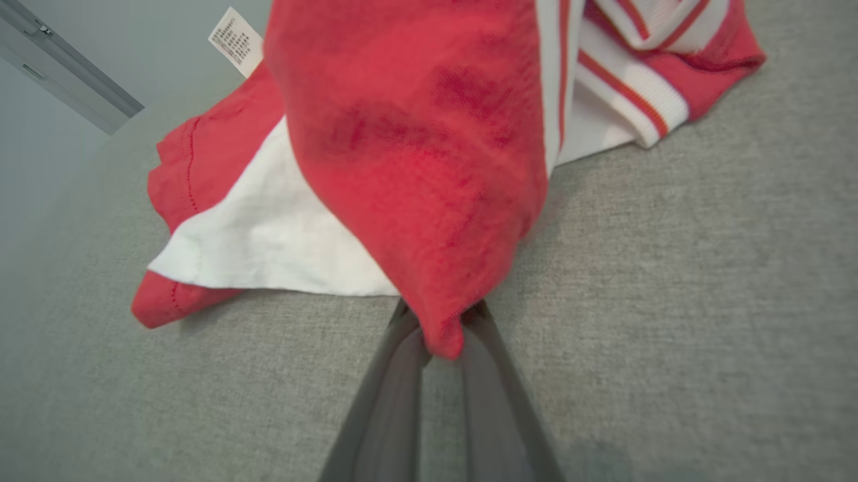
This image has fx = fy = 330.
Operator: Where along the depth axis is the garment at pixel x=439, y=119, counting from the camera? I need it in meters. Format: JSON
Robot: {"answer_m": 0.064}
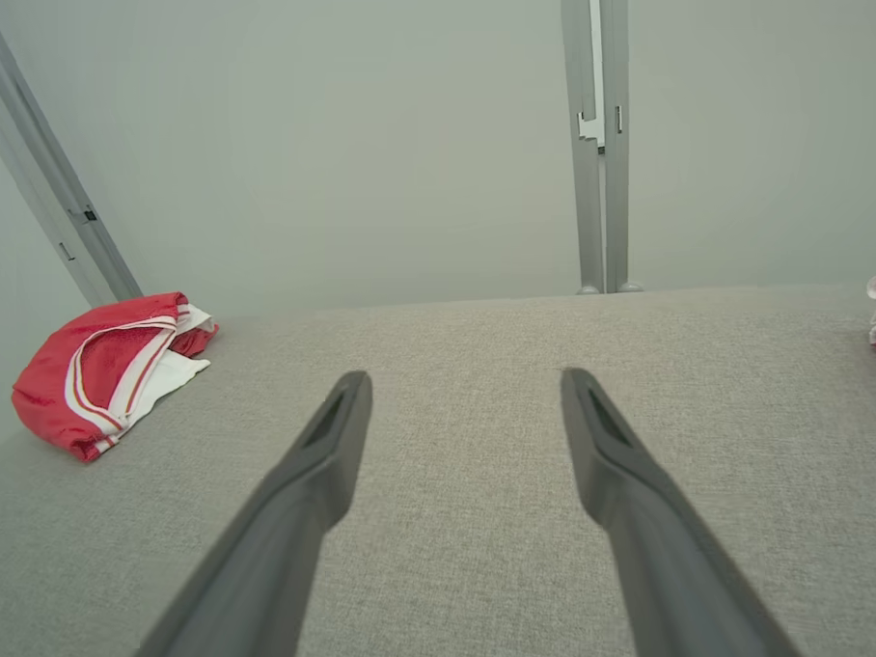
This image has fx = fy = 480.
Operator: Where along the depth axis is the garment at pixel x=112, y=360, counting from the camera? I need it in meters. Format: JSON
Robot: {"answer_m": 0.478}
